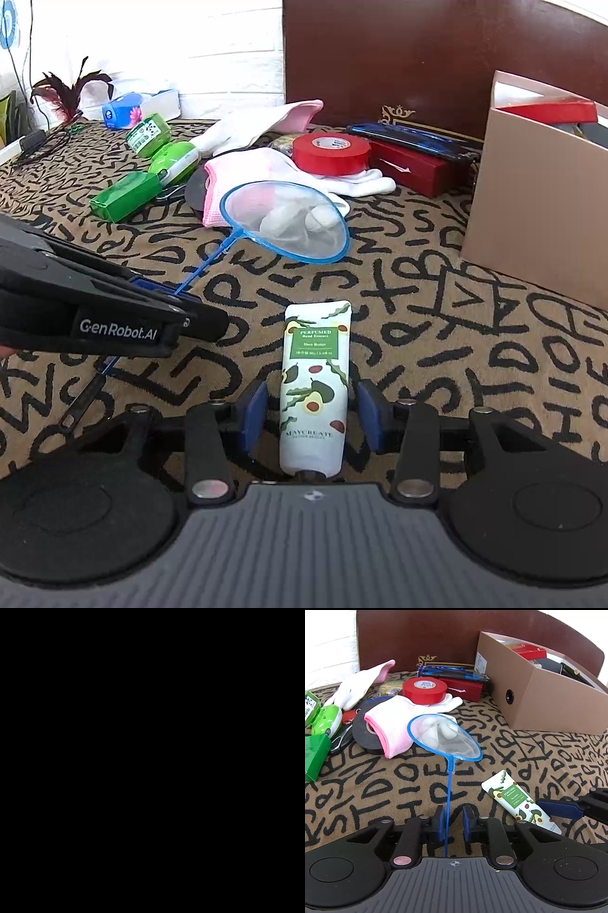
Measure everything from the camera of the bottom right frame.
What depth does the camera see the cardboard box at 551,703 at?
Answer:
0.245 meters
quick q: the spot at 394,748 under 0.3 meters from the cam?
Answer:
yep
